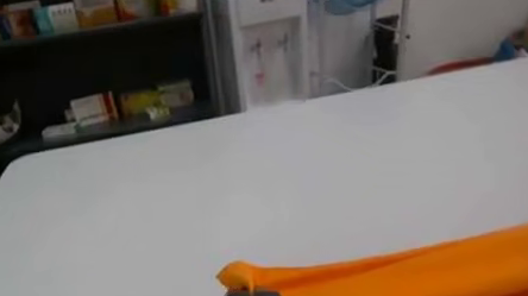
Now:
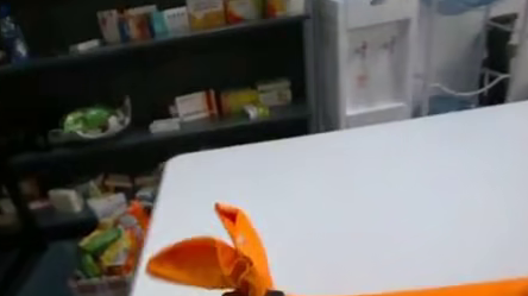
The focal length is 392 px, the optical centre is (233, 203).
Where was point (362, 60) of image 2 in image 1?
[258, 58]
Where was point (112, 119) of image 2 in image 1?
out of view
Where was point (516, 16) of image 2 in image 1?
[398, 17]
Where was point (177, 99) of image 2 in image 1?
[72, 102]
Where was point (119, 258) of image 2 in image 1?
hidden
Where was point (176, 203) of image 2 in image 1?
[8, 209]
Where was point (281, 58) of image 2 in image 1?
[180, 58]
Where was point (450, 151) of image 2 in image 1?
[311, 135]
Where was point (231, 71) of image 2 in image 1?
[129, 72]
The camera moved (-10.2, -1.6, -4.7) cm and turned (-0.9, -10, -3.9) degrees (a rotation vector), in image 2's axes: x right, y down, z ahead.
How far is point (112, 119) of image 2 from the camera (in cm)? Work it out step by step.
Match in image 1: out of view, so can't triangulate
Depth by eye ≈ 163.1 cm
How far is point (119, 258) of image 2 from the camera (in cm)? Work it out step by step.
Match in image 1: hidden, so can't triangulate
Depth by eye ≈ 144.8 cm
